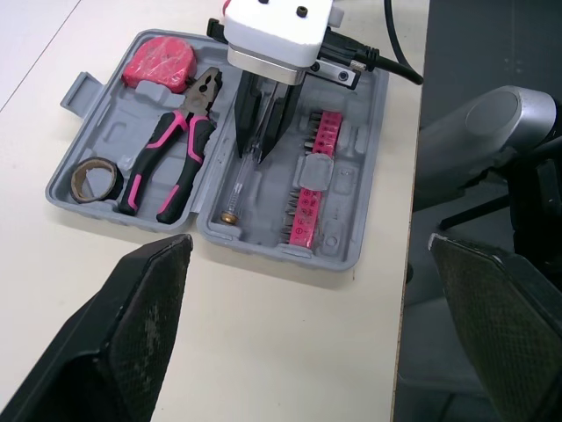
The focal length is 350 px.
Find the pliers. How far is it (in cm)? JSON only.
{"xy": [190, 118], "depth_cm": 30.3}
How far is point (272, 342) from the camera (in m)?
0.233
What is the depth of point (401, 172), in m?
0.287
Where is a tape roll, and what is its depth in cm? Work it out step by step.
Position in the image: (89, 164)
Edges: (71, 182), (122, 176)
Apparent size = √((122 - 71)² + (182 - 176)²) = 51 px
Actual size ≈ 4.0 cm
Depth = focal length × actual size / apparent size = 350 × 4.0 / 51 = 27.5 cm
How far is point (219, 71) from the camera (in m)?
0.316
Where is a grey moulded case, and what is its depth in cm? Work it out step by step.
Position in the image: (119, 114)
Edges: (81, 117), (372, 174)
Apparent size = √((372 - 81)² + (174 - 117)²) = 297 px
Actual size ≈ 25.2 cm
Depth = focal length × actual size / apparent size = 350 × 25.2 / 297 = 29.7 cm
